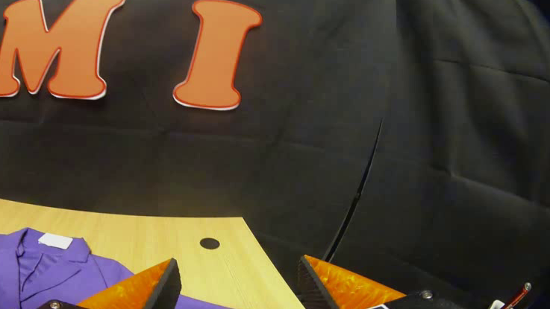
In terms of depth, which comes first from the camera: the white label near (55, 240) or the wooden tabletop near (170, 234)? white label
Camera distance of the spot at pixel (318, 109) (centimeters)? 67.0
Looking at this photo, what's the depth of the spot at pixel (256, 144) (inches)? 25.8
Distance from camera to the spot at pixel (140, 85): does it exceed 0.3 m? Yes.
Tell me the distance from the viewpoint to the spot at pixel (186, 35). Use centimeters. 44.3
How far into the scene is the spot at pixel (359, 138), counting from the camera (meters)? 0.772
